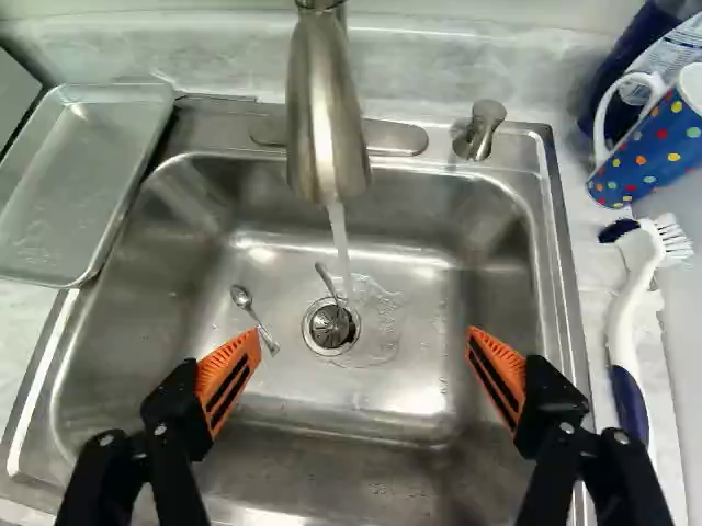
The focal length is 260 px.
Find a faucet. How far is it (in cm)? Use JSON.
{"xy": [327, 122], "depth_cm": 14.3}
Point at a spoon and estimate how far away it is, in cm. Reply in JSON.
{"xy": [244, 299], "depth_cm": 52.3}
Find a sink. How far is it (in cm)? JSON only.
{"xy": [351, 466], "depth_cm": 35.7}
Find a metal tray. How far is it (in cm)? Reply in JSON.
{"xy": [77, 181], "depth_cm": 37.1}
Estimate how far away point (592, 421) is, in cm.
26.8
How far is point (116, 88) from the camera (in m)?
0.407
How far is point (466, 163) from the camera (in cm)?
37.3
